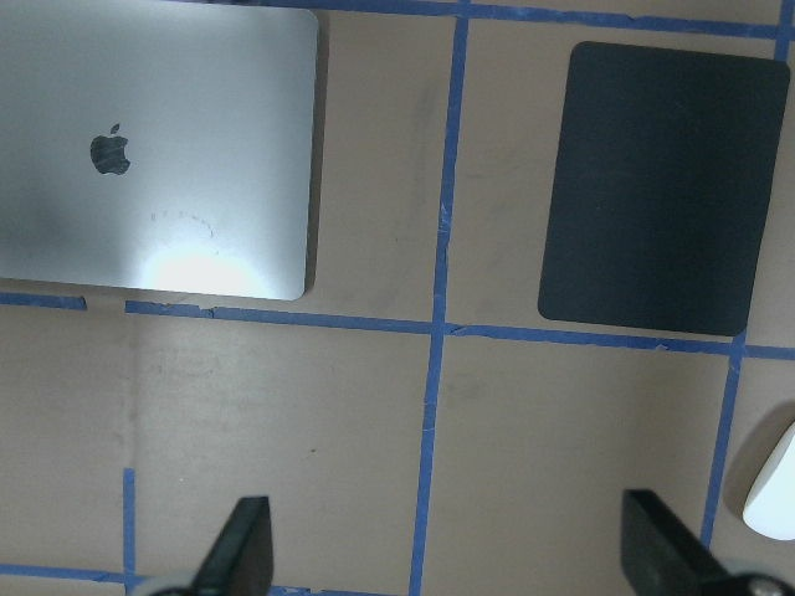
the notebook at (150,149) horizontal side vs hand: Left.
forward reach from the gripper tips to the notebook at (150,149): 0.291m.
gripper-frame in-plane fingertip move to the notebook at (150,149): 0.203m left, then 0.145m up.
